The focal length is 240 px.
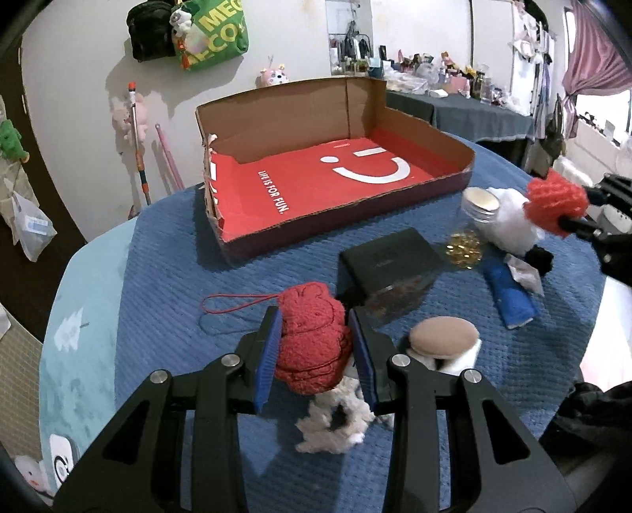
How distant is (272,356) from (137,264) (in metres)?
0.29

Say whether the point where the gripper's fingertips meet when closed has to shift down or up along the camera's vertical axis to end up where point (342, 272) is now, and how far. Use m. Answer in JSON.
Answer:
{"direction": "up", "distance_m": 0.021}

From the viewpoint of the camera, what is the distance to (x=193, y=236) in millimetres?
289

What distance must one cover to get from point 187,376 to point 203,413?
0.02 metres

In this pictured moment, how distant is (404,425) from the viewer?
1.81 inches

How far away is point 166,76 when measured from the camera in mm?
769

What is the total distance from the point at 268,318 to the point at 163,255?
24.3 centimetres

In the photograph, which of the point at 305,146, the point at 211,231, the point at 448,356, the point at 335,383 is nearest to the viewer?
the point at 335,383

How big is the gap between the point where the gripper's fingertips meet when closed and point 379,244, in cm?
7.0

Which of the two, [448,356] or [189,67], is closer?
[448,356]

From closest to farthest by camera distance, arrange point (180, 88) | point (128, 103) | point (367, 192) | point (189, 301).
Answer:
point (189, 301), point (367, 192), point (128, 103), point (180, 88)

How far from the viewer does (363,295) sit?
5.57 inches

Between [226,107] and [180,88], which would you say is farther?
[180,88]

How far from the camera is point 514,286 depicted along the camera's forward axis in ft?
0.58

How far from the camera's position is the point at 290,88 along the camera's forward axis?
14.25 inches

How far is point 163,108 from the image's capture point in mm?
871

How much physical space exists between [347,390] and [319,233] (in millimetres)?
165

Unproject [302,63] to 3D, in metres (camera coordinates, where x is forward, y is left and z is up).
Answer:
(0.998, 0.058, 0.989)

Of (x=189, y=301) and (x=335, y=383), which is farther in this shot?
(x=189, y=301)

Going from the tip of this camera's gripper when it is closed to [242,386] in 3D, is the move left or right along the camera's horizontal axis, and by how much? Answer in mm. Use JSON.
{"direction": "left", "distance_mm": 22}

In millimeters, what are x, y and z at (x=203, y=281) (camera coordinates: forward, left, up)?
(235, 115, -31)

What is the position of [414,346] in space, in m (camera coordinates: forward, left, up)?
(0.159, -0.074, -0.070)

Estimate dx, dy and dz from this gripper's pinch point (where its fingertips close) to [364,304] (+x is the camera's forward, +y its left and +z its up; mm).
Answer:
(13, -31, 2)

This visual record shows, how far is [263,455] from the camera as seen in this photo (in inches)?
4.74

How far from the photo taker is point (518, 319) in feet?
0.53

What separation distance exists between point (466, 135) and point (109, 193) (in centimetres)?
184.7

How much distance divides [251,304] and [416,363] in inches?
6.68
